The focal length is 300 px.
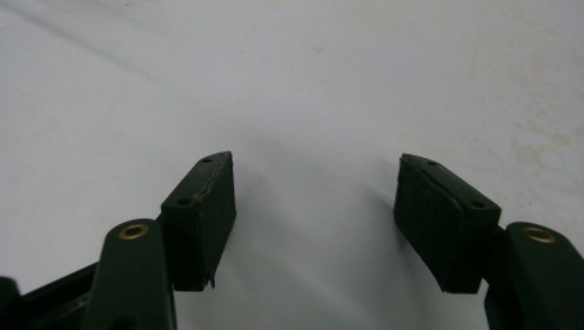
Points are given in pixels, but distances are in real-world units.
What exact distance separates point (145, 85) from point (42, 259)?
0.080 meters

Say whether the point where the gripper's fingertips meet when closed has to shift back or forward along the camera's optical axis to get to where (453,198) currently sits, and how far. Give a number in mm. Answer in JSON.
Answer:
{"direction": "back", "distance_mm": 44}

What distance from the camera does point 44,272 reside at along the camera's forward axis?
0.098 m

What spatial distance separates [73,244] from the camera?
103 mm

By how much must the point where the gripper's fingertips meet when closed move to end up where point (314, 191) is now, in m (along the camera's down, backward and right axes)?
(0.004, -0.003, 0.000)

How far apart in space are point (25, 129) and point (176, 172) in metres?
0.070

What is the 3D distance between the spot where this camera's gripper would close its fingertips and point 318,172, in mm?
8

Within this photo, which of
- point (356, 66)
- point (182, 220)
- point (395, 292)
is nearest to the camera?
point (182, 220)

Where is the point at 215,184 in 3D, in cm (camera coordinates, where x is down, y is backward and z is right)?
(0.5, -7.7, -2.0)

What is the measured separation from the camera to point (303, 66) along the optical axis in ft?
0.482

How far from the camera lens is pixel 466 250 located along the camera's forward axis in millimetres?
67

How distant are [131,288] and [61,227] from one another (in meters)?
0.078

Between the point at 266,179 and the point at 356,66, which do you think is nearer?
the point at 266,179

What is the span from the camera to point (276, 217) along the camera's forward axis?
4.31 inches

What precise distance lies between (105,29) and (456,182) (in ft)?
0.588

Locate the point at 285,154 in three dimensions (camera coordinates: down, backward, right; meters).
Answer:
(-0.004, -0.122, -0.002)

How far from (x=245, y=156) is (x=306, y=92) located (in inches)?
1.68

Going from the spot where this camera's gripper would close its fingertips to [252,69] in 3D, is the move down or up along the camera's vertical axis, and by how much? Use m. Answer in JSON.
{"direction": "up", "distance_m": 0.053}

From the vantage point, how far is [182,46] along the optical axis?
5.98 inches

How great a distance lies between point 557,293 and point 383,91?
10.7 cm

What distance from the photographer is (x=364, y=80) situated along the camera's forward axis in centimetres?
14.3

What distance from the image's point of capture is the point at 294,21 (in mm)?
164

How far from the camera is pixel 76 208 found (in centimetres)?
10.9

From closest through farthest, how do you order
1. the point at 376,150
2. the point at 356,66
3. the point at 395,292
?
the point at 395,292
the point at 376,150
the point at 356,66

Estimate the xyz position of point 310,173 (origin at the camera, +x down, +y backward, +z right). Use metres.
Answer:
(0.004, -0.119, 0.008)

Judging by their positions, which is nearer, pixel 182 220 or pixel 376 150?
pixel 182 220
